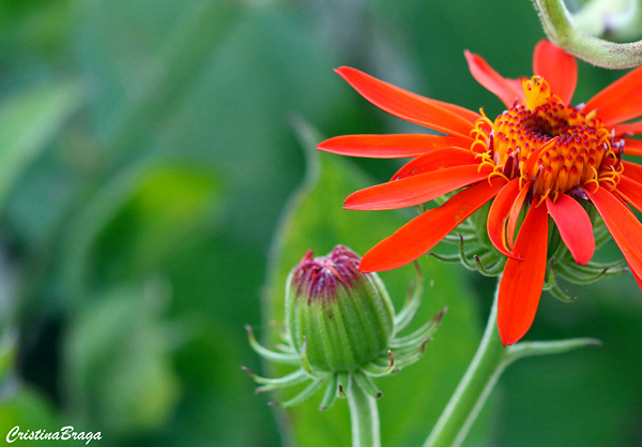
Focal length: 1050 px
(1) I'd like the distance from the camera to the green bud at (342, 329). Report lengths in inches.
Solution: Estimated at 4.7 inches.
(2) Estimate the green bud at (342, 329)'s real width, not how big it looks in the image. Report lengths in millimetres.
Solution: My estimate is 22 millimetres.
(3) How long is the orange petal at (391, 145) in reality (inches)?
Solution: I'd say 0.7 inches.
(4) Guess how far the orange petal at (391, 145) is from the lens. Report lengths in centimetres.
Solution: I'd say 11.7 centimetres.
